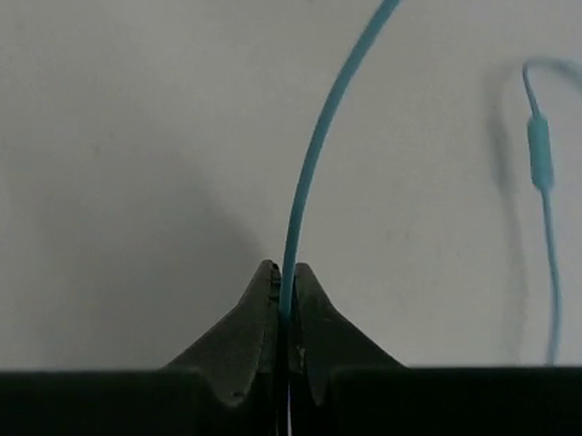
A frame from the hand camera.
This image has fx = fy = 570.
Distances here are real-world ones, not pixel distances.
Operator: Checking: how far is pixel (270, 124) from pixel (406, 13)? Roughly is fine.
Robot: Approx. 7 cm
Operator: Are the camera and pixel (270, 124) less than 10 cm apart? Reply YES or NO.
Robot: NO
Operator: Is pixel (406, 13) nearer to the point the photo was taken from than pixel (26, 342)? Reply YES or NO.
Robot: NO
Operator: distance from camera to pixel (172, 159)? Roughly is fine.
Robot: Approx. 20 cm
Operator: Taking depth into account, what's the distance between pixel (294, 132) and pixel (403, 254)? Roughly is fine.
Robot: Approx. 6 cm
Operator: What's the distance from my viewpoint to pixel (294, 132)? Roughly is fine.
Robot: Approx. 21 cm
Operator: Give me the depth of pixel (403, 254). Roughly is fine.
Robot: Approx. 20 cm
